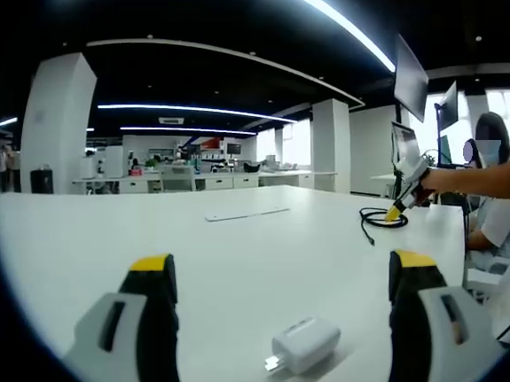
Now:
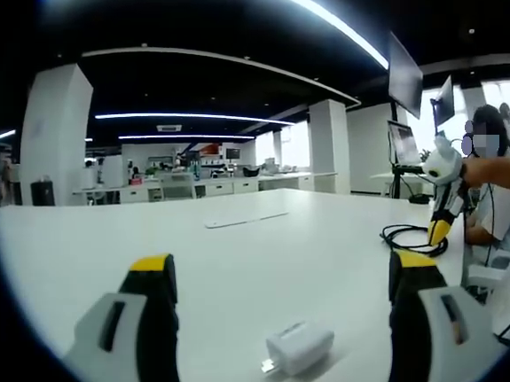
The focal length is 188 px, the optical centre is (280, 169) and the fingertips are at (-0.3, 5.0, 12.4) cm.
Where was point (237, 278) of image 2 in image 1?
[238, 273]
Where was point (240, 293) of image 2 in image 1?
[242, 289]
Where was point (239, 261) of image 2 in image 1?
[240, 256]
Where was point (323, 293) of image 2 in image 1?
[326, 291]
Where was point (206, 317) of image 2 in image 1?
[206, 314]
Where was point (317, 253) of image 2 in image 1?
[318, 250]
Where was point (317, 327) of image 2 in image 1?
[324, 324]
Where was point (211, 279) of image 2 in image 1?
[211, 274]
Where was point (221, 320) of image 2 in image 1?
[221, 317]
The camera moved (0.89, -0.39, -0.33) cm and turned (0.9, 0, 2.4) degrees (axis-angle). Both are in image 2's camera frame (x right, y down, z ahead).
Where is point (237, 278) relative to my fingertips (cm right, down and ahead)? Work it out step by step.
Same point in image 1: (238, 273)
Lens distortion: too large to triangulate
Estimated depth ≈ 25.2 cm
Right of the camera ≈ -6.7 cm
Down from the camera ≈ 17.1 cm
Offset = (right, down, depth) - fingertips = (-6.7, 17.1, 25.2) - (-0.3, 5.0, 12.4) = (-6.4, 12.1, 12.8) cm
Would the fingertips close on that exact spot? no
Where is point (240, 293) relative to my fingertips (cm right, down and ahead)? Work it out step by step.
Same point in image 1: (242, 289)
Lens distortion: too large to triangulate
Estimated depth ≈ 21.2 cm
Right of the camera ≈ -5.4 cm
Down from the camera ≈ 17.1 cm
Offset = (right, down, depth) - fingertips = (-5.4, 17.1, 21.2) - (-0.3, 5.0, 12.4) = (-5.1, 12.1, 8.8) cm
Would the fingertips close on that exact spot? no
